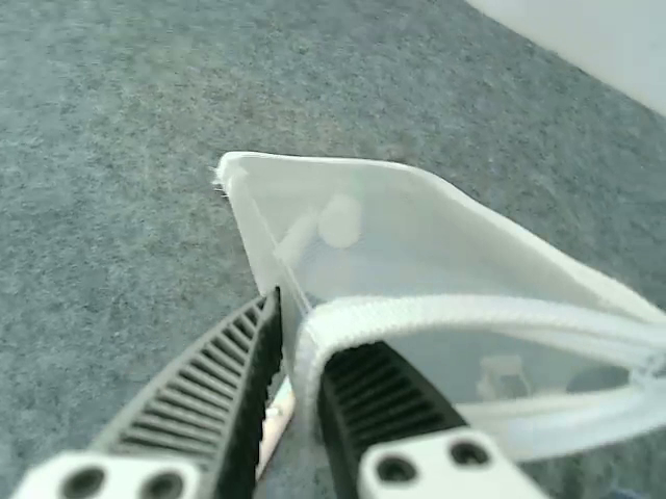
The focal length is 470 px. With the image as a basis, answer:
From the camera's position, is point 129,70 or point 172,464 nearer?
point 172,464

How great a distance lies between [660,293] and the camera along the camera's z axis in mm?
356

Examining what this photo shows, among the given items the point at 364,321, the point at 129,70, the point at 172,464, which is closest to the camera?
the point at 172,464

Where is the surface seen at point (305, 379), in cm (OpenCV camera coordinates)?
(-0.6, 2.9, 10.7)

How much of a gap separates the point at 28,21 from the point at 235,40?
0.15 meters

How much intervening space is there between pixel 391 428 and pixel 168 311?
224mm

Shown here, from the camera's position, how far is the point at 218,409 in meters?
0.09

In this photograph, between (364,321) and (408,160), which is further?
(408,160)

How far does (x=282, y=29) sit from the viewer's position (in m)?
0.39

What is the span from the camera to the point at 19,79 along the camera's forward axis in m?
0.31

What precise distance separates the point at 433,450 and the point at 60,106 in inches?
13.14

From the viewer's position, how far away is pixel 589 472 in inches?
10.85

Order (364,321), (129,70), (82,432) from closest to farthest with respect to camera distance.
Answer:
(364,321) → (82,432) → (129,70)

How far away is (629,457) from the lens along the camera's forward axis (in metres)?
0.28

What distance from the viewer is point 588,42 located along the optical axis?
42.0 cm

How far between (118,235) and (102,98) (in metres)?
0.10

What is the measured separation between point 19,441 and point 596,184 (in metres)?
0.43

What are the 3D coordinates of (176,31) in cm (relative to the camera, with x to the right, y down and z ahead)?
(-12.1, -17.3, 36.6)

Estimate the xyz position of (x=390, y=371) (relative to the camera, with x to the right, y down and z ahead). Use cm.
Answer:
(1.2, 2.4, 9.7)

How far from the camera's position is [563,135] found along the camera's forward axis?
402 mm

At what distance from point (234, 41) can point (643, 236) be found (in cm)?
36.3

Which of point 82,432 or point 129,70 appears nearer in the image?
point 82,432

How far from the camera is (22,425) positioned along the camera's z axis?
23.4 centimetres
